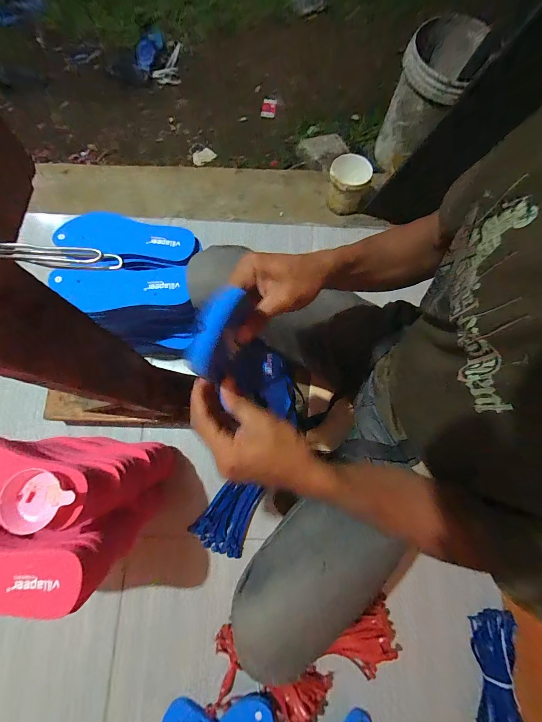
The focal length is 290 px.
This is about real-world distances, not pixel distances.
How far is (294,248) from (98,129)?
4.367ft

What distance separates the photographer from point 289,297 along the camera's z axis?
0.26 m

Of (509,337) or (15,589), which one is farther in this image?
(15,589)

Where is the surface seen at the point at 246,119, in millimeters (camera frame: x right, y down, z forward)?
(-110, -1075, 1296)

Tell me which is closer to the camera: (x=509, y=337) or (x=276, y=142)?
(x=509, y=337)

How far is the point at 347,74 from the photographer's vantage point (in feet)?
4.16

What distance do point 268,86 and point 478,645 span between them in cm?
203.7

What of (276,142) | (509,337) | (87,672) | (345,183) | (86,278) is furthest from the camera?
(276,142)

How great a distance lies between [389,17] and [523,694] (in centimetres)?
220.5

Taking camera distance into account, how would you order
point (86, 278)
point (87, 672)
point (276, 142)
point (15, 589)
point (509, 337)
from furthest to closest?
point (276, 142) → point (87, 672) → point (86, 278) → point (15, 589) → point (509, 337)

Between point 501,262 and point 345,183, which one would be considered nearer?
point 501,262

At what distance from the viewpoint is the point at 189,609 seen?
628 mm

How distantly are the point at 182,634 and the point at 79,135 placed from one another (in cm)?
194.9

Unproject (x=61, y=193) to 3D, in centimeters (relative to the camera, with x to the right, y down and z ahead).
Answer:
(-71.1, -57.2, 98.9)

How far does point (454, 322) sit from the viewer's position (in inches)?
10.41

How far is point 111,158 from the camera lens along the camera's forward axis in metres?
1.29

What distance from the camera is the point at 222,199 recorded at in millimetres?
1005

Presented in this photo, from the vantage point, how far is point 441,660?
0.66 meters

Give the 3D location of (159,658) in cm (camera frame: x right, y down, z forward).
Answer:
(-23.1, 61.6, 60.1)

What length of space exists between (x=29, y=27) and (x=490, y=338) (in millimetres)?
2412

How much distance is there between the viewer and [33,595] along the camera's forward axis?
13.63 inches

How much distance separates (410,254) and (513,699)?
0.88 meters

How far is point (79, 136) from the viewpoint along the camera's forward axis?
1.38 m
